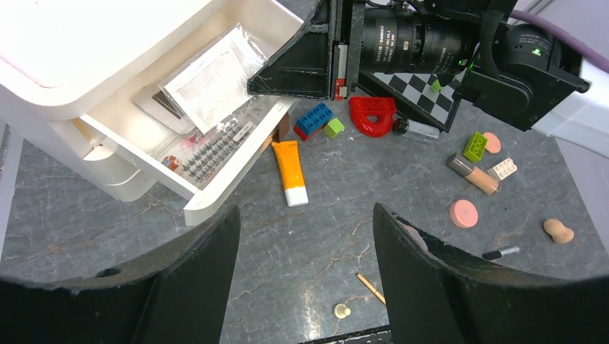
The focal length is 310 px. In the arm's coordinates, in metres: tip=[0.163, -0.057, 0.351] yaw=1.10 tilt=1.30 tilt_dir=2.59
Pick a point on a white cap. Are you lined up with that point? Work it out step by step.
White cap: pixel (296, 197)
Where the gripper would land if lowered straight down: (240, 275)
Error right in the image ≈ 0.079 m
Error up in the image ≈ 0.121 m
Image right, in the arm's axes = (cos(yaw), sin(yaw)) = (cos(1.10), sin(1.10)) = (0.454, 0.891)
Image up, in the arm's axes = (-sin(yaw), cos(yaw)) = (-0.891, 0.454)
Move = error right * image right + error up * image up = 0.079 * (0.454, 0.891) + 0.121 * (-0.891, 0.454) = (-0.072, 0.125) m
Goal = tip + move = (0.163, -0.057) + (-0.072, 0.125) = (0.091, 0.068) m
Distance to move = sqrt((-0.072)^2 + 0.125^2) = 0.144 m
Lined up (within 0.02 m)? 0.144 >= 0.02, so no
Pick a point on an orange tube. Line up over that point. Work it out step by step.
Orange tube: pixel (286, 148)
Where the gripper would land if lowered straight down: (240, 275)
Error right in the image ≈ 0.059 m
Error up in the image ≈ 0.208 m
Image right, in the arm's axes = (cos(yaw), sin(yaw)) = (cos(1.10), sin(1.10)) = (0.454, 0.891)
Image up, in the arm's axes = (-sin(yaw), cos(yaw)) = (-0.891, 0.454)
Move = error right * image right + error up * image up = 0.059 * (0.454, 0.891) + 0.208 * (-0.891, 0.454) = (-0.159, 0.147) m
Goal = tip + move = (0.163, -0.057) + (-0.159, 0.147) = (0.004, 0.090) m
Distance to move = sqrt((-0.159)^2 + 0.147^2) = 0.217 m
Lined up already (within 0.02 m)? 0.217 >= 0.02, so no
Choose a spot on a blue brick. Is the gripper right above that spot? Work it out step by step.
Blue brick: pixel (314, 120)
Where the gripper would land if lowered straight down: (240, 275)
Error right in the image ≈ 0.103 m
Error up in the image ≈ 0.259 m
Image right, in the arm's axes = (cos(yaw), sin(yaw)) = (cos(1.10), sin(1.10)) = (0.454, 0.891)
Image up, in the arm's axes = (-sin(yaw), cos(yaw)) = (-0.891, 0.454)
Move = error right * image right + error up * image up = 0.103 * (0.454, 0.891) + 0.259 * (-0.891, 0.454) = (-0.184, 0.209) m
Goal = tip + move = (0.163, -0.057) + (-0.184, 0.209) = (-0.021, 0.152) m
Distance to move = sqrt((-0.184)^2 + 0.209^2) = 0.278 m
Lined up (within 0.02 m)? 0.278 >= 0.02, so no
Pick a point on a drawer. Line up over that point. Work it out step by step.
Drawer: pixel (136, 136)
Where the gripper would land if lowered straight down: (240, 275)
Error right in the image ≈ -0.131 m
Error up in the image ≈ 0.120 m
Image right, in the arm's axes = (cos(yaw), sin(yaw)) = (cos(1.10), sin(1.10)) = (0.454, 0.891)
Image up, in the arm's axes = (-sin(yaw), cos(yaw)) = (-0.891, 0.454)
Move = error right * image right + error up * image up = -0.131 * (0.454, 0.891) + 0.120 * (-0.891, 0.454) = (-0.166, -0.062) m
Goal = tip + move = (0.163, -0.057) + (-0.166, -0.062) = (-0.003, -0.119) m
Distance to move = sqrt((-0.166)^2 + (-0.062)^2) = 0.177 m
Lined up already (within 0.02 m)? 0.177 >= 0.02, so no
